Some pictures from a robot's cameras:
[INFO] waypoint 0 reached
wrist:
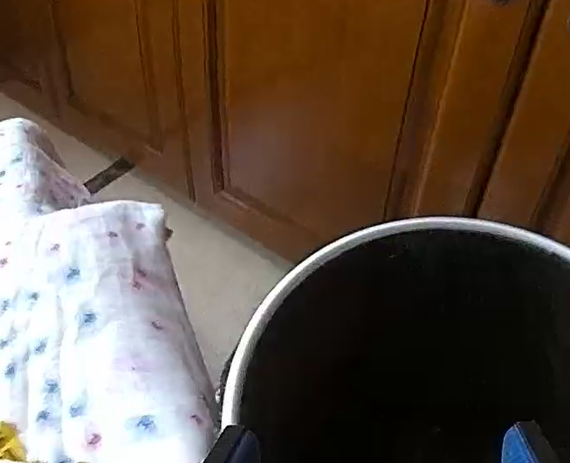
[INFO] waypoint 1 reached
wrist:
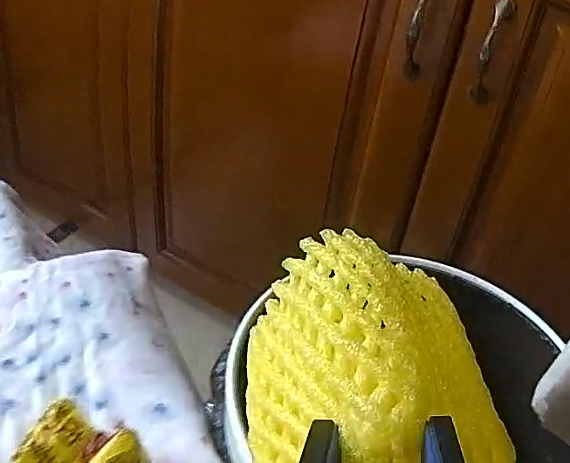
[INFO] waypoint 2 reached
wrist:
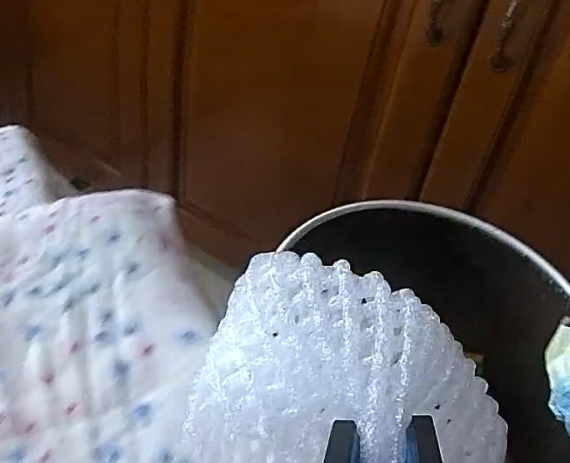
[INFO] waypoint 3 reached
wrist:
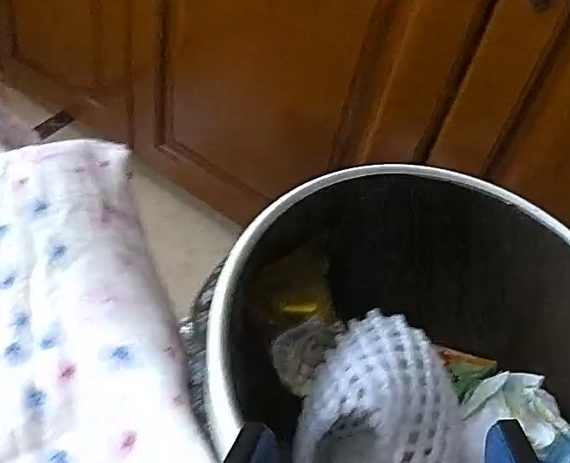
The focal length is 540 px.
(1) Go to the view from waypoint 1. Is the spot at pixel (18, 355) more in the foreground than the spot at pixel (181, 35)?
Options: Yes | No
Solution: Yes
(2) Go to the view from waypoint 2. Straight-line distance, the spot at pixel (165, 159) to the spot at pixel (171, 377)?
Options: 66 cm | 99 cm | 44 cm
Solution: 66 cm
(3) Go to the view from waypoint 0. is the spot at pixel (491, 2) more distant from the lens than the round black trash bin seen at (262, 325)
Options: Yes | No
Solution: Yes
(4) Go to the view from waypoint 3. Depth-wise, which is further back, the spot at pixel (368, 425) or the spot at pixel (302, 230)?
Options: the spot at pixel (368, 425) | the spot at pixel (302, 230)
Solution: the spot at pixel (302, 230)
